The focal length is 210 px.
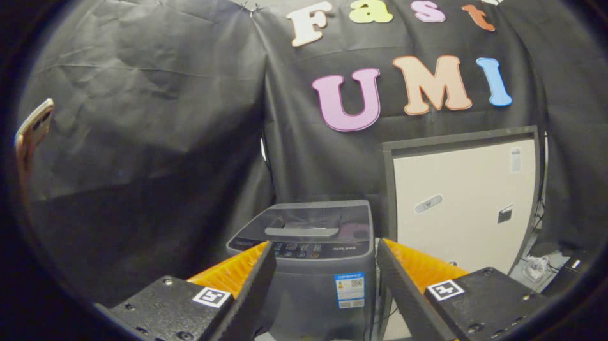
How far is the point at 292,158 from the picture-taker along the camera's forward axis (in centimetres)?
87.1

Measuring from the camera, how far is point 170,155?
0.479 meters

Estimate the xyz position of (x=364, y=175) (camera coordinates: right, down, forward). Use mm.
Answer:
(226, 24, 764)

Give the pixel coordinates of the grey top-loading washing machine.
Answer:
(312, 277)

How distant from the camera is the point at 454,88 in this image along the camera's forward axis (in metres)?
0.577

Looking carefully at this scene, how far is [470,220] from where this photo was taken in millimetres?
230

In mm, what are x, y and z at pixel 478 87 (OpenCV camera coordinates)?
(675, -366, 541)

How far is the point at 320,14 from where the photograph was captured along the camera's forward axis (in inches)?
27.02

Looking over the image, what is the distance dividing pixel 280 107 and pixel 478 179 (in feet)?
2.538

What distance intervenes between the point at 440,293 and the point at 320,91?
2.644ft

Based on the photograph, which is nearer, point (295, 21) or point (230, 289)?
point (230, 289)

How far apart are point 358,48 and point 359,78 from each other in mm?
159

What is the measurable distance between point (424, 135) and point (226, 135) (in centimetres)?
70.9

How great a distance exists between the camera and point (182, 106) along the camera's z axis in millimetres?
511

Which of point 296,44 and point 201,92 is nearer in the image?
point 201,92

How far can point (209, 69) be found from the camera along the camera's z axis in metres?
0.595

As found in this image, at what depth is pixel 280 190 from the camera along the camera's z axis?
91.9 centimetres

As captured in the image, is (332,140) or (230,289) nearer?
(230,289)
